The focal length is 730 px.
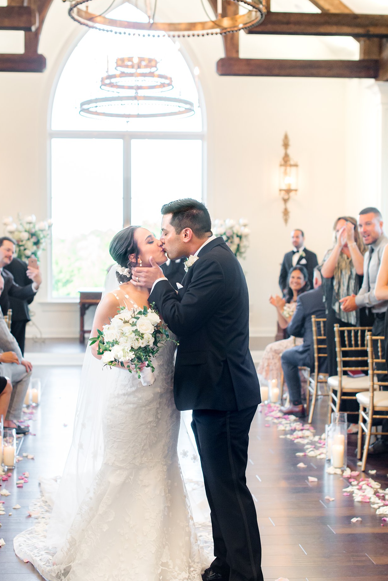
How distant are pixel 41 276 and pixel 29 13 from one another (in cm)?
573

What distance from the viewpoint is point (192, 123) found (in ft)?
44.2

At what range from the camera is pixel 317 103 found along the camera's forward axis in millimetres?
13162

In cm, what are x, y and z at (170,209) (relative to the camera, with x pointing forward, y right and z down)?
(324, -10, -36)

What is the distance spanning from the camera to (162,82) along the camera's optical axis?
8.21 meters

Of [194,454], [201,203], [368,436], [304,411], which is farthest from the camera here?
[304,411]

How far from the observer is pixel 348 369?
6009 millimetres

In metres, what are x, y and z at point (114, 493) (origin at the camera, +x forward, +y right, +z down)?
(3.41, -0.37, 0.95)

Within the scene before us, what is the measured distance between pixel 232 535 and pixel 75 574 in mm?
779

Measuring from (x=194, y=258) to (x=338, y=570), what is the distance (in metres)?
1.74

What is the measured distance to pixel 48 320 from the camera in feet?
42.7

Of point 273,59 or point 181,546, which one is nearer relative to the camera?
point 181,546

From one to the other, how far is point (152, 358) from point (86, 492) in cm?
75

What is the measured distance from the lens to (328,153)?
43.5ft

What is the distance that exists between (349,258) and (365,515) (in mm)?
2577

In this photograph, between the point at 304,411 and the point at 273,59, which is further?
the point at 273,59

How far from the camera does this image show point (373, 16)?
29.0ft

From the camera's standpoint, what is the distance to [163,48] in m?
13.5

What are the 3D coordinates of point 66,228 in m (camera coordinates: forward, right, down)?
(13.52, -2.38, -1.16)

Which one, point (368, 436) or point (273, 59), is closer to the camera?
point (368, 436)

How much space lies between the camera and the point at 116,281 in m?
3.87

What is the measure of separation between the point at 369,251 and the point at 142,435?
330 cm

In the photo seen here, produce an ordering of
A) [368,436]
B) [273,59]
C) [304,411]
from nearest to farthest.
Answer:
1. [368,436]
2. [304,411]
3. [273,59]
